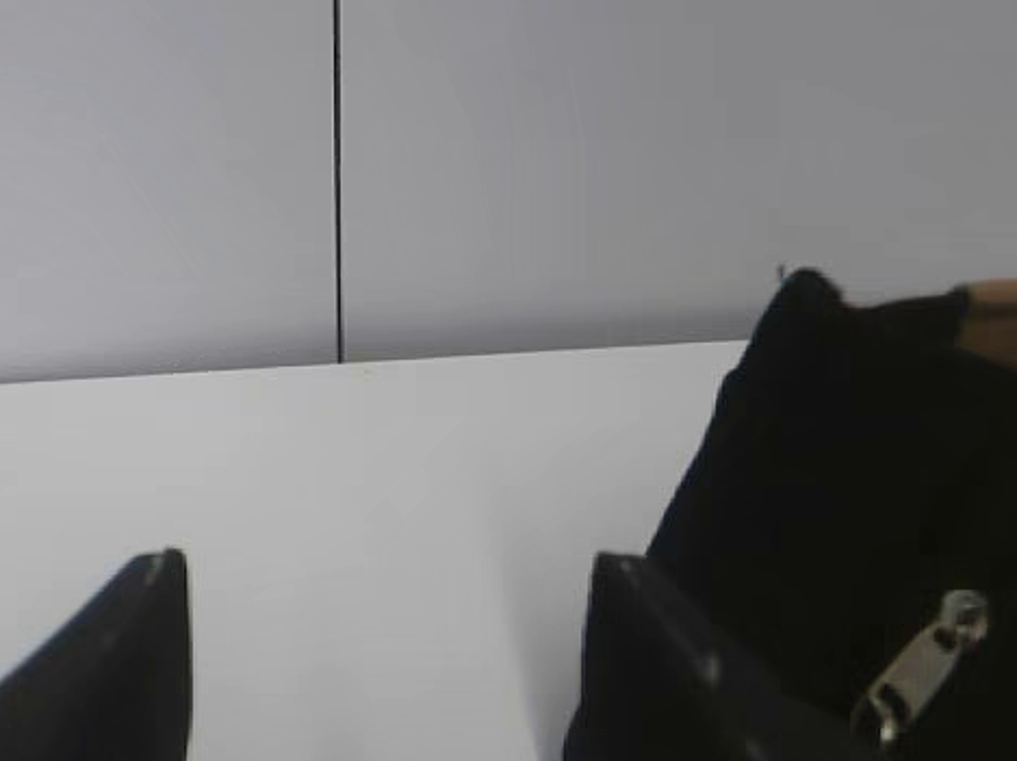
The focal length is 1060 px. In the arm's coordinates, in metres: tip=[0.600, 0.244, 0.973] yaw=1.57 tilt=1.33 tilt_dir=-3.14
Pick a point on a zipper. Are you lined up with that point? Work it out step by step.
Zipper: pixel (929, 666)
Spot straight below the gripper: below the picture
Error right in the picture ≈ 0.098 m
Error up in the picture ≈ 0.049 m
Picture right, in the arm's axes = (cos(yaw), sin(yaw)) = (cos(1.57), sin(1.57)) = (0.001, 1.000)
Picture up, in the arm's axes = (-sin(yaw), cos(yaw)) = (-1.000, 0.001)
Move = error right × picture right + error up × picture up = 0.098 × (0.001, 1.000) + 0.049 × (-1.000, 0.001) = (-0.049, 0.098) m
New position = tip + move = (0.600, 0.244) + (-0.049, 0.098) = (0.551, 0.342) m
Length of the move = √((-0.049)² + 0.098²) = 0.110 m
Lined up (within 0.02 m)? 0.110 ≥ 0.02, so no
